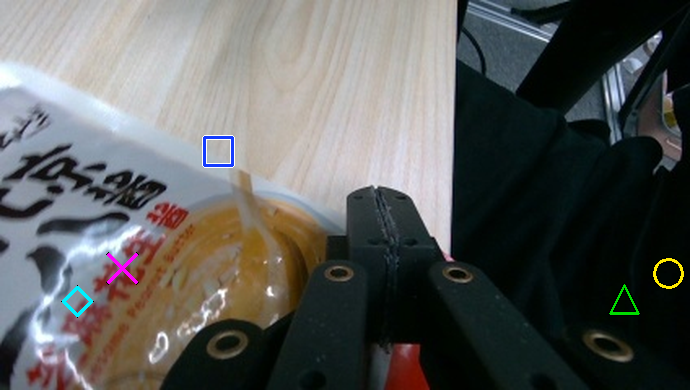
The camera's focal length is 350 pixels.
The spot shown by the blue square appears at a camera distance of 12 cm.
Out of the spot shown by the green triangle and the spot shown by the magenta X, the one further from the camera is the spot shown by the green triangle.
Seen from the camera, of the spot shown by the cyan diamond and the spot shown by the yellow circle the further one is the spot shown by the yellow circle.
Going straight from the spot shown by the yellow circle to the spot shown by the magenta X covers 22 cm.
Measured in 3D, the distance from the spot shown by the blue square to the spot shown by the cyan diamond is 6 cm.
